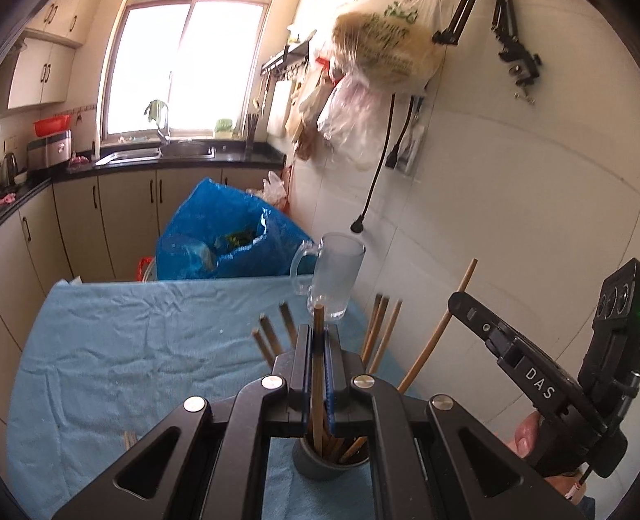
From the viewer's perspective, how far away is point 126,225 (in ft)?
3.616

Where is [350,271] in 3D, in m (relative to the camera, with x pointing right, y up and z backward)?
(0.053, -0.020, -0.431)

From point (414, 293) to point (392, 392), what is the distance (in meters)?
0.493

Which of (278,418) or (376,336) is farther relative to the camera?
(376,336)

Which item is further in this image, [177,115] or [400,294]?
[177,115]

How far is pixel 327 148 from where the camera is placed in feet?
2.808

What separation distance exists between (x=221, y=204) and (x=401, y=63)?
1.932 ft

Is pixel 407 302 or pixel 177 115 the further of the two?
pixel 177 115

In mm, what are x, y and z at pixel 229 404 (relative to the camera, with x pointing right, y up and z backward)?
(-29, -46, -67)

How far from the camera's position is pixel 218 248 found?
733mm

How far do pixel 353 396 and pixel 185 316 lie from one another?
1.340 ft

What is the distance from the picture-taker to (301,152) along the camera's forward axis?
0.943 metres

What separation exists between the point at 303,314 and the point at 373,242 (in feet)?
0.953

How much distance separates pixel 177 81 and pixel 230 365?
6.265 feet

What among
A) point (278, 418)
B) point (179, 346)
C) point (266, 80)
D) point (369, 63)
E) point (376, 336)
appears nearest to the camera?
point (278, 418)

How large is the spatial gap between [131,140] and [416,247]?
6.328 ft

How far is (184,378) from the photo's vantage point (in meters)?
0.294

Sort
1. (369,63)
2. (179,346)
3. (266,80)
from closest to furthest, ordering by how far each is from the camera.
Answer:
(179,346)
(369,63)
(266,80)

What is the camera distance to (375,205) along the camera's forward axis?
2.092 ft

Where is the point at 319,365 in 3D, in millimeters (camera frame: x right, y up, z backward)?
(0, -50, -112)

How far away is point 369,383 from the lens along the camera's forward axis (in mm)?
76

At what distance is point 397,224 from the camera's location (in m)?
0.568

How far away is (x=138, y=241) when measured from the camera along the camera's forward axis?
118.5 centimetres
